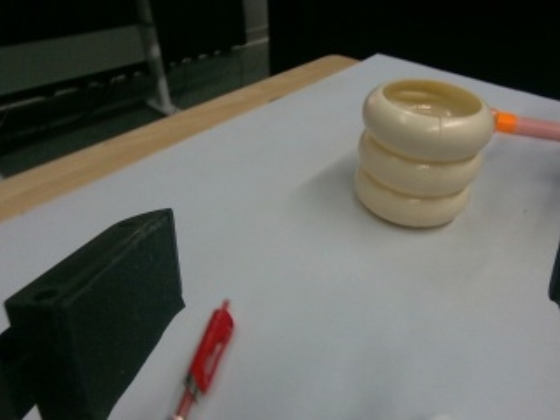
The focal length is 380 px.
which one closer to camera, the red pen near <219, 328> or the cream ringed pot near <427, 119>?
The red pen
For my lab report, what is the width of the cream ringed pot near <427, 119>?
96 millimeters
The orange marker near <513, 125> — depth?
477 millimeters
